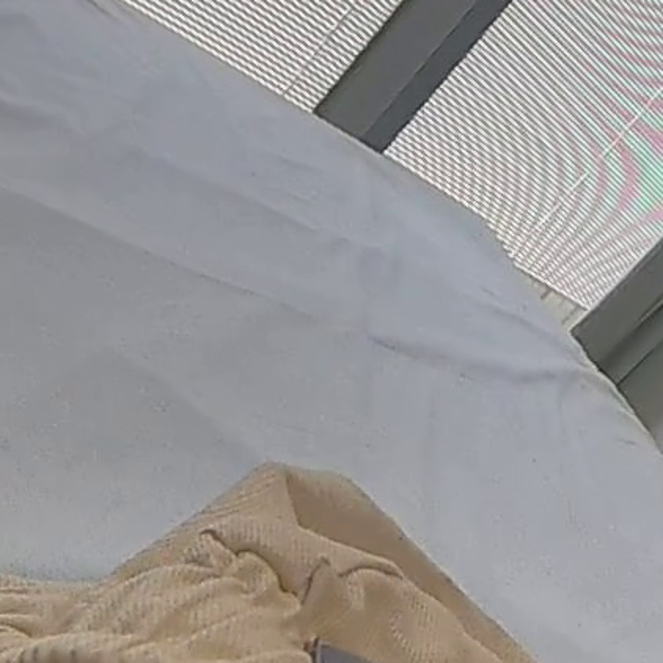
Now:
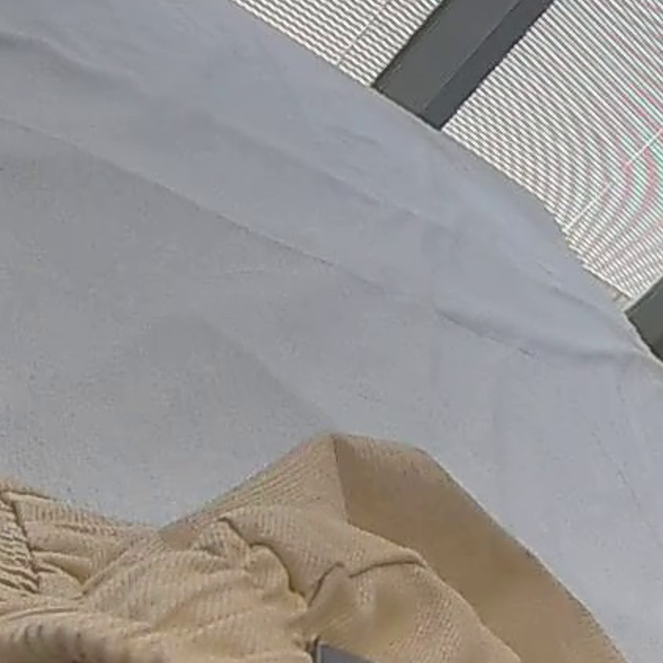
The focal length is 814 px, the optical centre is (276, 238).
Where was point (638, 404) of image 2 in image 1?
[578, 421]
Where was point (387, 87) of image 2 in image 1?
[329, 110]
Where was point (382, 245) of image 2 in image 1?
[315, 274]
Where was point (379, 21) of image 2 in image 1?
[323, 44]
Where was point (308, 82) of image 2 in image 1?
[245, 110]
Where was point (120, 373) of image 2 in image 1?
[38, 413]
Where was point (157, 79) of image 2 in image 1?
[89, 114]
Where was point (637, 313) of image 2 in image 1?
[587, 325]
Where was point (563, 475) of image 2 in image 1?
[496, 497]
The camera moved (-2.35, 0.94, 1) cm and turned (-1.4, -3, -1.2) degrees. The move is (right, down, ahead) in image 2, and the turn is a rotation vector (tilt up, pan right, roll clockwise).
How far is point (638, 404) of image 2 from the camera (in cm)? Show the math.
Same point in image 1: (578, 421)
Lens distortion: too large to triangulate
Estimated depth ≈ 99.4 cm
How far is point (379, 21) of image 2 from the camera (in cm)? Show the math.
Same point in image 1: (323, 44)
Lens distortion: small
With the camera's turn undone = (323, 44) rotated by (1.4, 3, 1.2) degrees = (371, 23)
Disparity in x = 371 − 379 = -8 px, too small to triangulate
Estimated depth ≈ 148.8 cm
